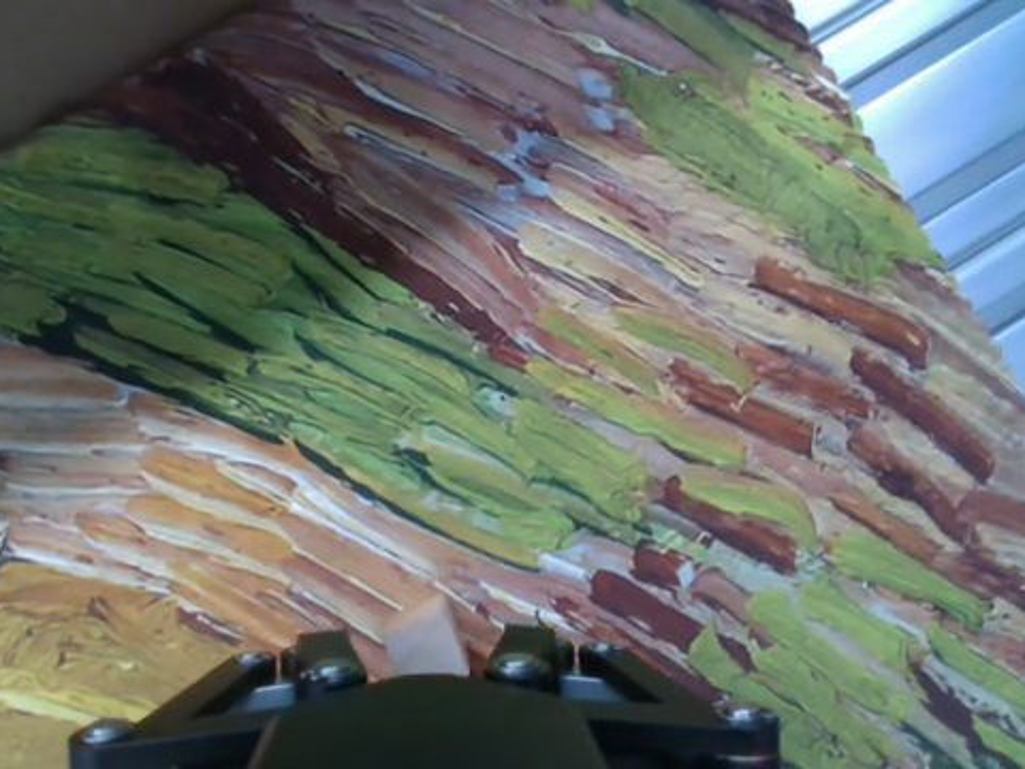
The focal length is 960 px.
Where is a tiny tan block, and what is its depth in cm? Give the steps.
Location: (423, 644)
Endpoints: (390, 654), (457, 633)
Size in the image = sqrt((457 - 390)^2 + (654 - 633)^2) = 70 px
True size ≈ 2.1 cm
Distance from the camera = focal length * true size / size in the image = 960 * 2.1 / 70 = 28.8 cm
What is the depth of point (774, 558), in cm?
28.8
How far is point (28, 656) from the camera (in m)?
0.282
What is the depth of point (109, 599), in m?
0.283
